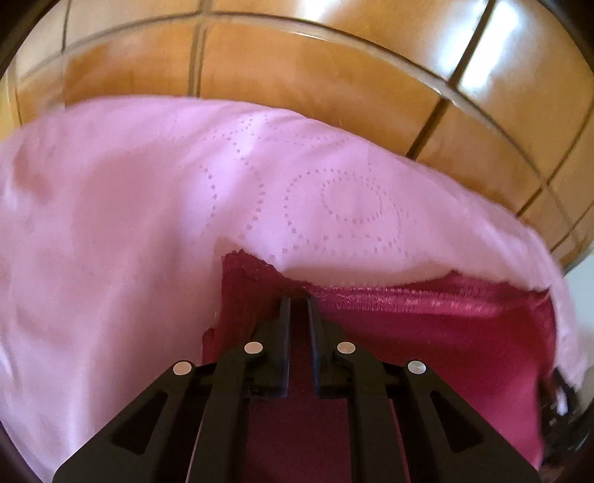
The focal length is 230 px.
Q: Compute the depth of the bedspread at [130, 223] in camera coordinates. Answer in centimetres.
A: 13 centimetres.
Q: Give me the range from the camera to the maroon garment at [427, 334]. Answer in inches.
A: 5 inches.
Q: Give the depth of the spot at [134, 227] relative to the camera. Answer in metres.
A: 0.12 metres.
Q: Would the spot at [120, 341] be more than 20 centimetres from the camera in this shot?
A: No.
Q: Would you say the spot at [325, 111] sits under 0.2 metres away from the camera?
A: No.
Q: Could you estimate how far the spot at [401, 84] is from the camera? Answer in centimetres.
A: 25 centimetres.
